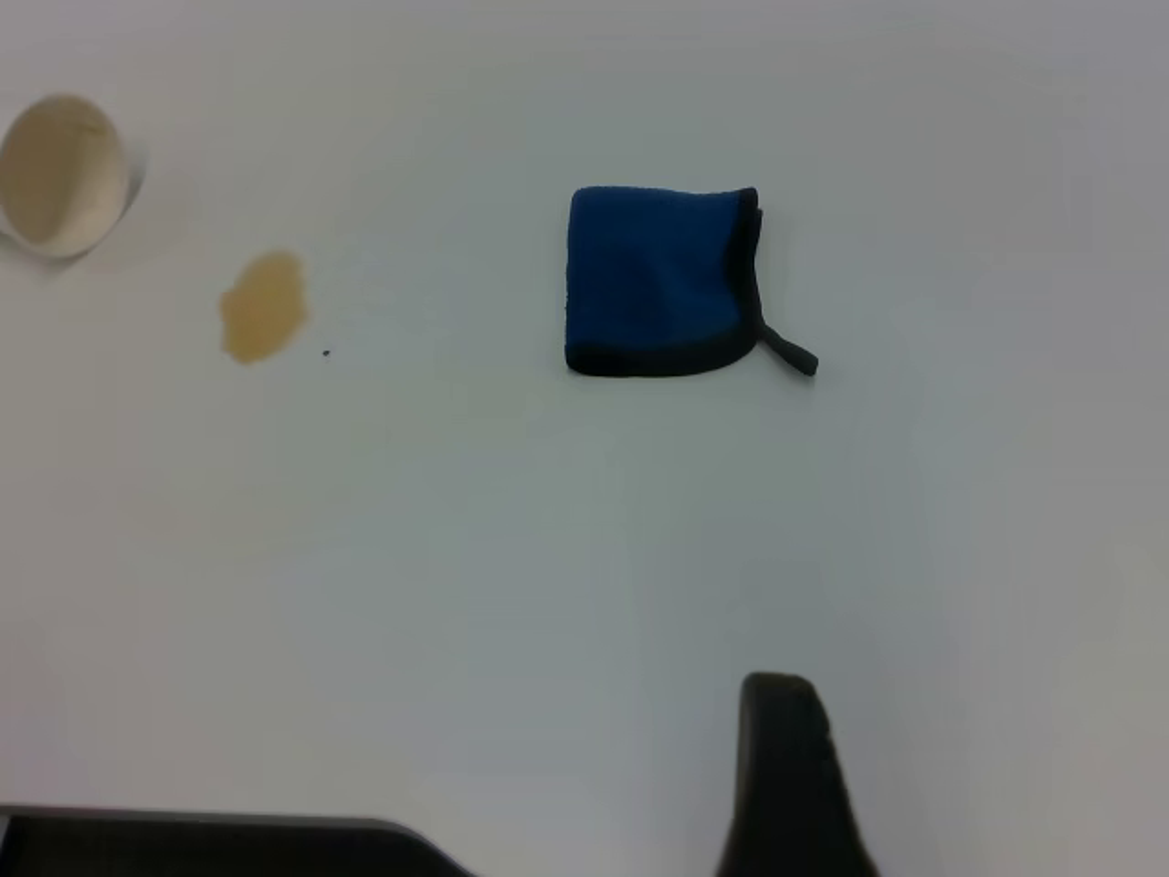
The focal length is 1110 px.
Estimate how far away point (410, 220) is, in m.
0.648
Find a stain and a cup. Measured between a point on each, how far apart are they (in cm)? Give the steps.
Stain: pixel (263, 307), depth ≈ 61.7 cm
Cup: pixel (63, 176), depth ≈ 64.1 cm
Gap across the image ≈ 14.3 cm
Depth gap = 64.1 - 61.7 = 2.4 cm
Straight-line distance = sqrt(gap across the image^2 + depth gap^2) = sqrt(14.3^2 + 2.4^2) = 14.5 cm
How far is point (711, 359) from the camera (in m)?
0.578
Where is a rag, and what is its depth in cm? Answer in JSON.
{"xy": [658, 280], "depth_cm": 60.0}
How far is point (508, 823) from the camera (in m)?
0.461
